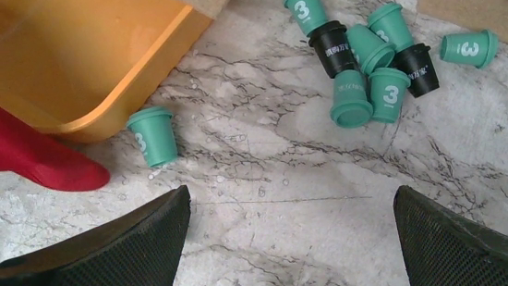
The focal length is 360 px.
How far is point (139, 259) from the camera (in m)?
0.100
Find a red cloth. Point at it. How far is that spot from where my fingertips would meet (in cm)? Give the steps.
Where the fingertips would meet: at (283, 198), depth ≈ 14.9 cm
Red cloth: at (30, 153), depth ≈ 21.3 cm
Ahead = object depth − fingertip depth = 21.3 − 14.9 = 6.4 cm
Right of the fingertips ≈ -15.3 cm
Down from the fingertips ≈ -1.9 cm
Straight-line distance = √(ahead² + right² + down²) = √(6.4² + (-15.3)² + (-1.9)²) = 16.7 cm
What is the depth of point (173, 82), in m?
0.321
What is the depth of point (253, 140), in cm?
31.6
